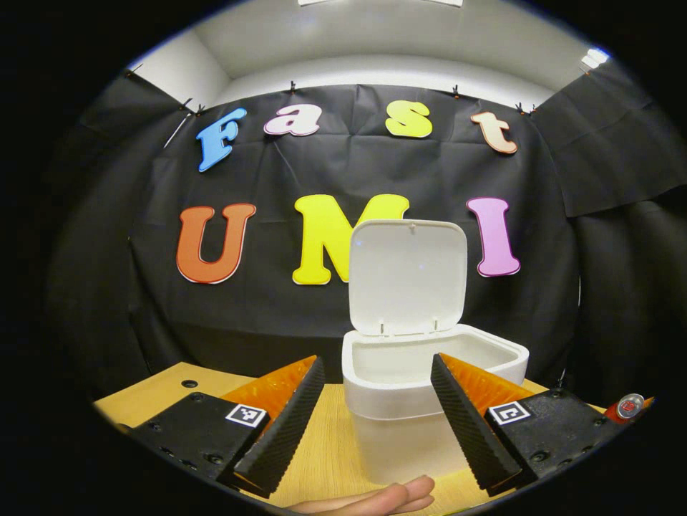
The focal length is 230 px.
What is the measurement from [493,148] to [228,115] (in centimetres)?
112.3

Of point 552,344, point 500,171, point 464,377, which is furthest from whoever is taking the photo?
point 500,171

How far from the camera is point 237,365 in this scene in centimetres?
55.4

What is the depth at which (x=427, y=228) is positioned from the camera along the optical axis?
31.4cm

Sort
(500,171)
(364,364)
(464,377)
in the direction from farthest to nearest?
(500,171)
(364,364)
(464,377)

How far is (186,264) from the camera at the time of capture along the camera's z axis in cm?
59.5

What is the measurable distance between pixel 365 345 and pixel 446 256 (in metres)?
0.190

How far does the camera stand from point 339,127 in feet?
2.337

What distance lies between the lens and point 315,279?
623 mm

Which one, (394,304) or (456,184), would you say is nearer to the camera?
(394,304)

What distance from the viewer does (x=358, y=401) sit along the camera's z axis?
0.155 metres

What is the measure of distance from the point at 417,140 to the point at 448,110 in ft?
1.021

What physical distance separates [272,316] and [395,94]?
1068 millimetres

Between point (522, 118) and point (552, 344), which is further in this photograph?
point (522, 118)

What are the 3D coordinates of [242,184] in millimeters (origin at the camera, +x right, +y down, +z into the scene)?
(-345, -273, 674)

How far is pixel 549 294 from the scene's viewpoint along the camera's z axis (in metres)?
0.517

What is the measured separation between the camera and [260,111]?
2.414 feet

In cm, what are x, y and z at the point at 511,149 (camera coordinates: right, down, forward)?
(65.6, -52.0, 64.4)

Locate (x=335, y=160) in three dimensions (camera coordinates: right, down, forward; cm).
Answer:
(-3.5, -35.7, 68.4)

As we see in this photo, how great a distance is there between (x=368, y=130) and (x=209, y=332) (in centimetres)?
91.1

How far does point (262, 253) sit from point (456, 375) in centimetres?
61.6

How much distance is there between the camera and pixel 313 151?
69.2 centimetres

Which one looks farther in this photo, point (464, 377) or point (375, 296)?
point (375, 296)
